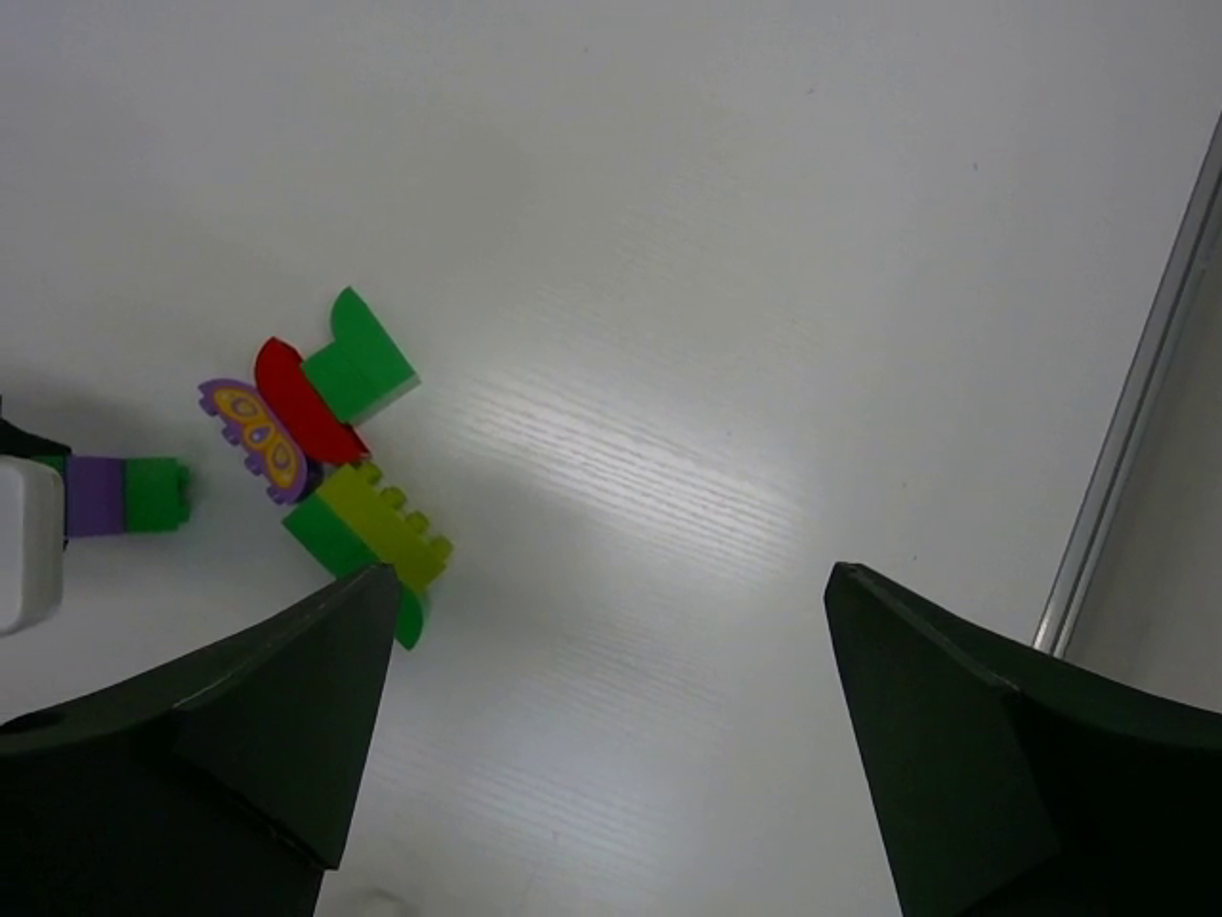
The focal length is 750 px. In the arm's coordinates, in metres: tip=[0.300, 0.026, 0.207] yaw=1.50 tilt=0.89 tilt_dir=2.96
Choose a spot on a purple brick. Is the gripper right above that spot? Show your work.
Purple brick: at (90, 478)
Going straight down, the gripper lands at: (553, 526)
Offset right in the picture ≈ -0.184 m
Offset up in the picture ≈ 0.023 m
Picture right, in the arm's axes = (cos(yaw), sin(yaw)) = (cos(1.50), sin(1.50)) = (0.071, 0.997)
Picture up, in the arm's axes = (-sin(yaw), cos(yaw)) = (-0.997, 0.071)
Move = offset right × picture right + offset up × picture up = -0.184 × (0.071, 0.997) + 0.023 × (-0.997, 0.071) = (-0.036, -0.182) m
Goal = tip + move = (0.300, 0.026) + (-0.036, -0.182) = (0.264, -0.156) m
Distance to move = √((-0.036)² + (-0.182)²) = 0.186 m
Lined up (within 0.02 m)? 0.186 ≥ 0.02, so no
